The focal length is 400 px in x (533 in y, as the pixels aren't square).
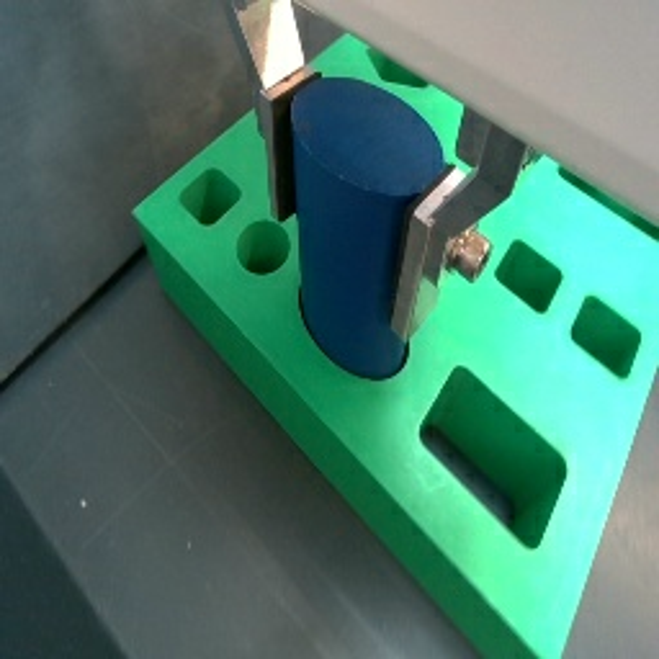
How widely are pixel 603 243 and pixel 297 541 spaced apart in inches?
7.62

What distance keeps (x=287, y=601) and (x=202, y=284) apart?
11.5cm

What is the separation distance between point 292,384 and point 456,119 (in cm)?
15.8

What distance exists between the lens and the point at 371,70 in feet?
0.808

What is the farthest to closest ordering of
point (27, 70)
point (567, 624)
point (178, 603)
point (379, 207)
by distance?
point (27, 70) → point (178, 603) → point (567, 624) → point (379, 207)

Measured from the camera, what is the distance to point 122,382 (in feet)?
0.727

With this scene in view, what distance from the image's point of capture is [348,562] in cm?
18.7

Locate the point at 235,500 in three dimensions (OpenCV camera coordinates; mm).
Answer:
(-42, 62, 198)

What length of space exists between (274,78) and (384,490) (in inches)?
4.58

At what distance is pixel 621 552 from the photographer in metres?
0.193

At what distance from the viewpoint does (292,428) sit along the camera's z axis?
0.198 m

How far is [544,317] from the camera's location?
7.41 inches

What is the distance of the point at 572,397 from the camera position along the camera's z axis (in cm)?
17.1

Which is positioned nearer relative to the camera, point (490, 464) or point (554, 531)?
point (554, 531)

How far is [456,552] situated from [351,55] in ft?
0.721

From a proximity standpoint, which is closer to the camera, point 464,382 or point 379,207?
point 379,207

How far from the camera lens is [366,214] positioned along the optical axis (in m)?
0.117

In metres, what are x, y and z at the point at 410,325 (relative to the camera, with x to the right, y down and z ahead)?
(0.029, -0.002, 0.134)

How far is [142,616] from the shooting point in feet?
0.576

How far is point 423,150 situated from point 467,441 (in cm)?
12.2

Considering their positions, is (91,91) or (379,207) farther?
(91,91)

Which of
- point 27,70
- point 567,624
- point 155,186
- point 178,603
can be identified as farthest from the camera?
point 155,186

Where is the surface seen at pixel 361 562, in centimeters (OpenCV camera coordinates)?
(1.9, 8.0, 18.7)
